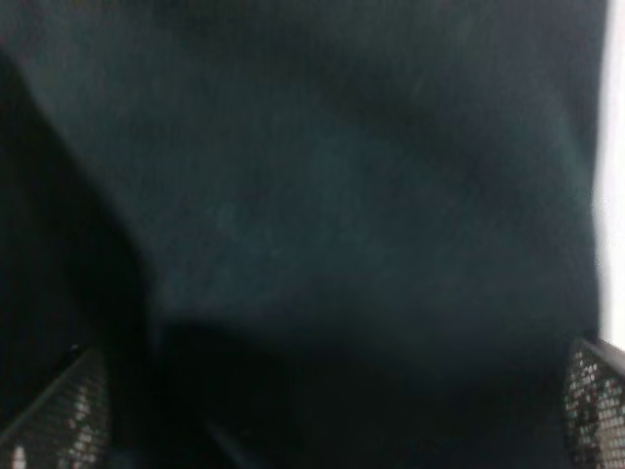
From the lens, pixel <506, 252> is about 6.0 inches away.
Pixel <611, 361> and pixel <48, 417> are 3.9 inches apart.
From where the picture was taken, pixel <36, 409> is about 3.7 inches away.
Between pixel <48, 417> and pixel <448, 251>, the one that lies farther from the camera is pixel <448, 251>.
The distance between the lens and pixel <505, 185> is 5.9 inches.
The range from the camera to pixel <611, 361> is 4.4 inches.
